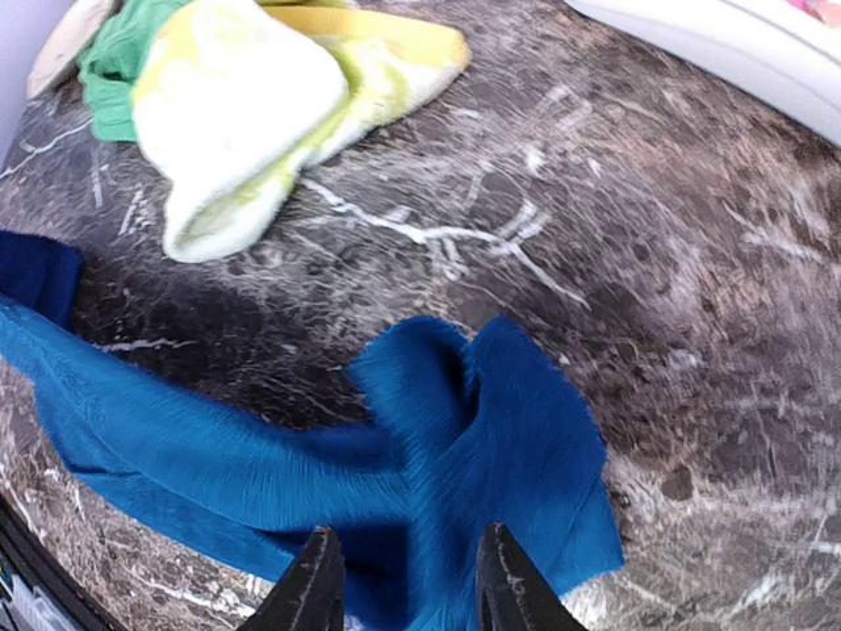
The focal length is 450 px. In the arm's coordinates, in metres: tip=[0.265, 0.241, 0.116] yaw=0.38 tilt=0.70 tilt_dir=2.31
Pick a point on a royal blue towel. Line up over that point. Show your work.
Royal blue towel: at (509, 408)
Going straight down, the gripper lands at: (477, 475)
Offset right in the picture ≈ 0.017 m
Offset up in the picture ≈ 0.031 m
Picture right, in the arm's axes = (cos(yaw), sin(yaw)) = (cos(0.38), sin(0.38)) = (0.929, 0.371)
Picture up, in the arm's axes = (-sin(yaw), cos(yaw)) = (-0.371, 0.929)
Move = offset right × picture right + offset up × picture up = 0.017 × (0.929, 0.371) + 0.031 × (-0.371, 0.929) = (0.004, 0.035) m
Goal = tip + move = (0.265, 0.241) + (0.004, 0.035) = (0.269, 0.276) m
Length of the move = √(0.004² + 0.035²) = 0.035 m
Lined up before moving (within 0.02 m)? 0.035 ≥ 0.02, so no
